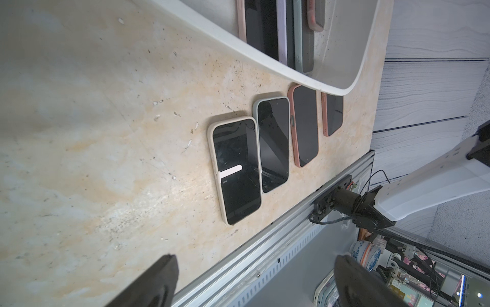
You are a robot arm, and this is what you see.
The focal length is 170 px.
Query: Tell me the sideways offset of the phone located at (232, 135) relative to the end effector. I need it in cm. Leave out the unit. Count right as positive.
Result: -2.4
Query: Forward distance along the gripper's pointing direction, fingertips to the phone located at (232, 135) in cm? Leave out the unit.
Result: 15.7
